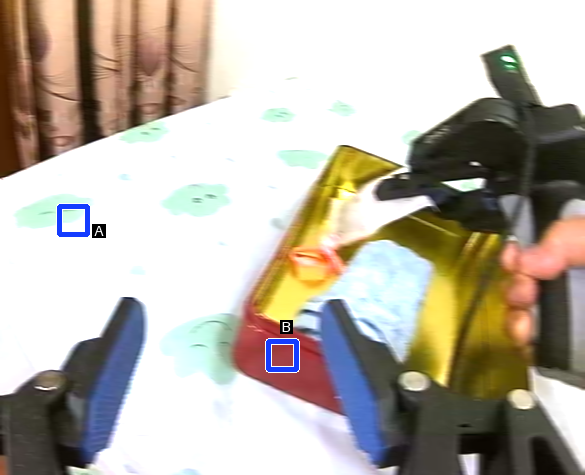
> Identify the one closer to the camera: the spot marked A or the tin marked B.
The tin marked B
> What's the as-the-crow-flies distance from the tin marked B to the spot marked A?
About 19.9 cm
